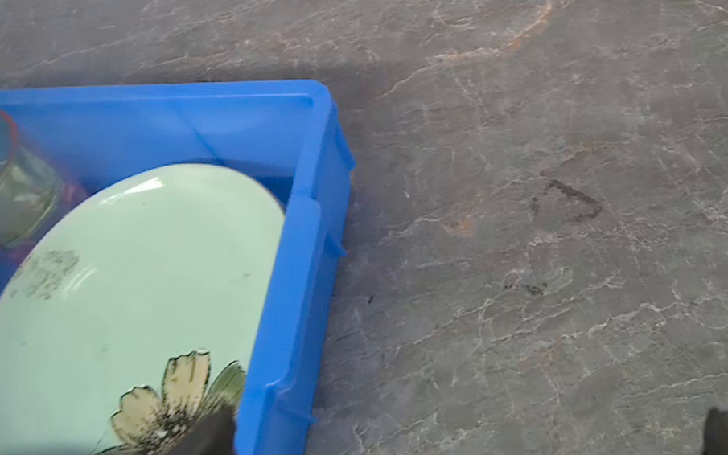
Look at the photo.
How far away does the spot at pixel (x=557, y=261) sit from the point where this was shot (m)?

around 0.352m

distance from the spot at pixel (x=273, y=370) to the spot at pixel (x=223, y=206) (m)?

around 0.148m

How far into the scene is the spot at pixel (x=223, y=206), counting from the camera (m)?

around 0.390m

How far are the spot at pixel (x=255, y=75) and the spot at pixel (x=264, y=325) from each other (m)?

around 0.274m

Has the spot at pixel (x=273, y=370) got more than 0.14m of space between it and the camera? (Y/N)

Y

